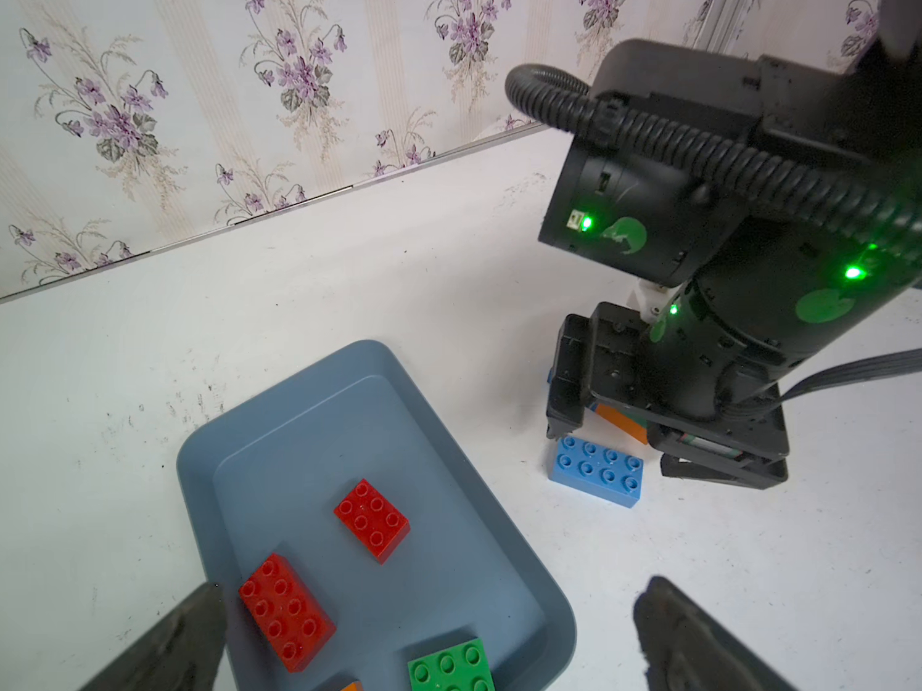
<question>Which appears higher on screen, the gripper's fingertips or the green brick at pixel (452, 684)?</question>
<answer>the gripper's fingertips</answer>
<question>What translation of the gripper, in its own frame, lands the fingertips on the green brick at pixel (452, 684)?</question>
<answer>right 1.0 cm, down 18.4 cm and forward 7.8 cm</answer>
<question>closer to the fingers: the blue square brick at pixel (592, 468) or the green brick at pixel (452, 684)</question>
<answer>the green brick</answer>
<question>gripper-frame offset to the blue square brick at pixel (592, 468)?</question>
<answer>right 11.8 cm, down 11.9 cm and forward 18.4 cm</answer>
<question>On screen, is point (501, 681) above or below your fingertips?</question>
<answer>below</answer>
